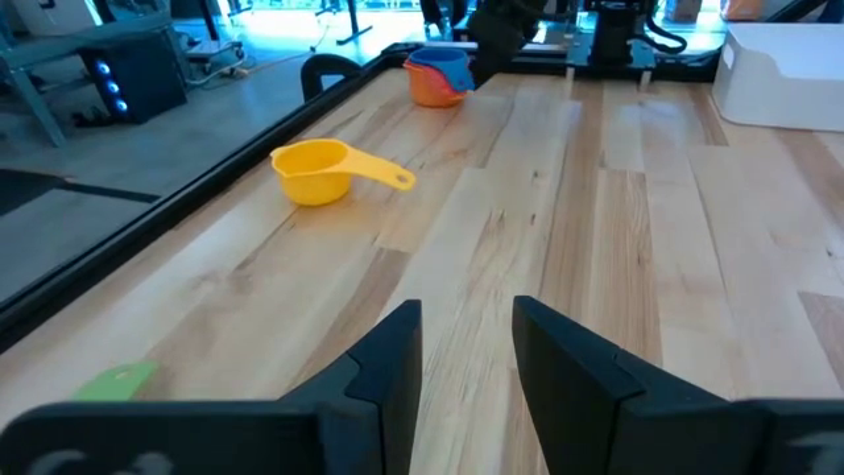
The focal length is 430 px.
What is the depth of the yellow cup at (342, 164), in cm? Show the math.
Real span: about 5.3 cm
Edges: (338, 140), (347, 192)
Span in pixels = sqrt((347 - 338)^2 + (192 - 140)^2) = 53 px
Distance = focal length * real span / span in pixels = 430 * 5.3 / 53 = 43.0 cm
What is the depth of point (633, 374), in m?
0.065
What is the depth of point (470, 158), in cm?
47.8
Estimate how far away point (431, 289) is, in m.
0.312
